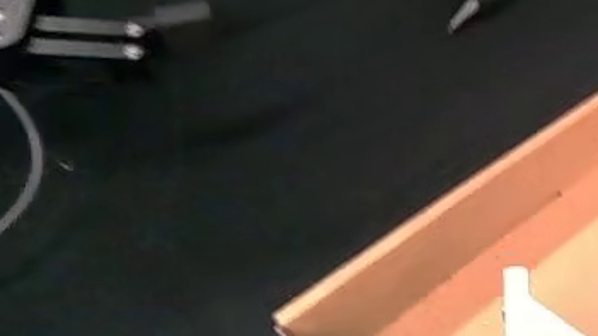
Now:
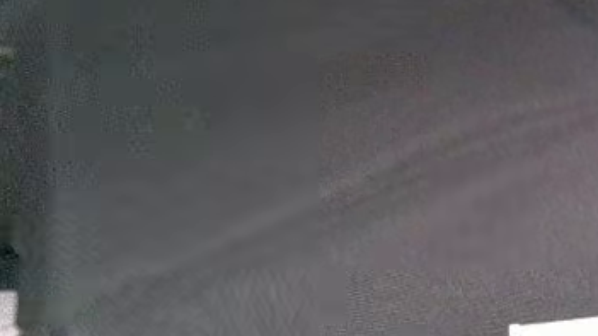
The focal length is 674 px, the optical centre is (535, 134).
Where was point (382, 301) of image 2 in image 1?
out of view
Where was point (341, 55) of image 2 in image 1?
out of view
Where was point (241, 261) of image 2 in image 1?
out of view
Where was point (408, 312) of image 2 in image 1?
out of view
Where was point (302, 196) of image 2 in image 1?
out of view
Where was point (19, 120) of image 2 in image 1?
out of view
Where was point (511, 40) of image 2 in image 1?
out of view
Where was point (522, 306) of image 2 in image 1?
out of view
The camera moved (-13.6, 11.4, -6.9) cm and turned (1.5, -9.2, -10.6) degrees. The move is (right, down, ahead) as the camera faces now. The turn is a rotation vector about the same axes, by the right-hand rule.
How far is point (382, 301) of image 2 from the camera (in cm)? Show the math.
In image 1: out of view, so can't triangulate
Estimated depth: about 22.7 cm
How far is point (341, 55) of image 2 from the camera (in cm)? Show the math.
In image 1: out of view, so can't triangulate
Estimated depth: about 32.5 cm
